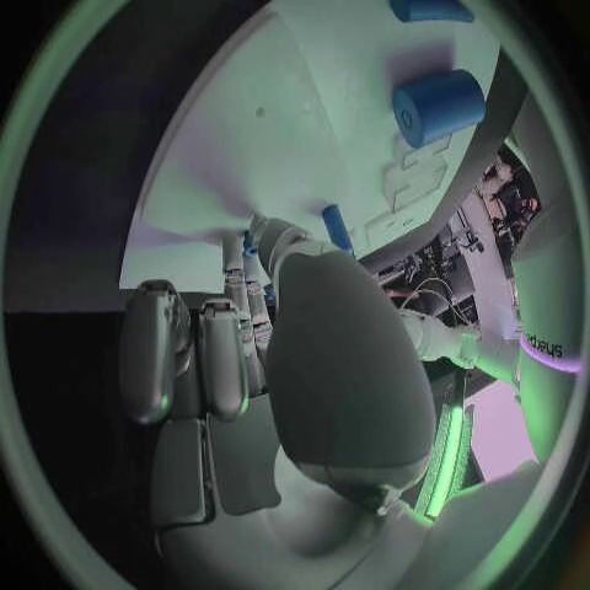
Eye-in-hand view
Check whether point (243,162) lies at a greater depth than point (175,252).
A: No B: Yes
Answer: A
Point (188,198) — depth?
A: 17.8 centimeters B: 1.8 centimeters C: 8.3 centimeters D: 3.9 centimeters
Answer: C
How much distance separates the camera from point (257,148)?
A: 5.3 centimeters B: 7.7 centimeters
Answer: B
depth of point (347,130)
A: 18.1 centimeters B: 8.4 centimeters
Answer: B
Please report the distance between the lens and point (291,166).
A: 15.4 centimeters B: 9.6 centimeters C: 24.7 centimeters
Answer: B
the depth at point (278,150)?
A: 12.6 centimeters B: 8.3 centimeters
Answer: B
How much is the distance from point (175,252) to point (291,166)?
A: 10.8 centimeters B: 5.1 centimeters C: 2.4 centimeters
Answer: A
